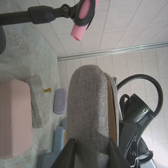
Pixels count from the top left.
[request] whats closer to the camera the black stand at column 19, row 16 or the spot at column 82, row 72
[reply] the spot at column 82, row 72
[request] For the spot at column 49, row 162 and the spot at column 147, row 25, whose distance to the camera is larger?
[reply] the spot at column 147, row 25
[request] Would you say the spot at column 80, row 9 sits under 10 cm away from the camera?
[reply] no
[request] Is the spot at column 56, row 39 farther from the camera than the spot at column 92, row 109, or is it the other way around?
[reply] the spot at column 56, row 39
[request] Depth estimate for the spot at column 115, row 14, please.
[reply] about 39.6 cm
[request] Can you estimate how far the black stand at column 19, row 16 is from the spot at column 115, row 14?
[reply] about 36.6 cm
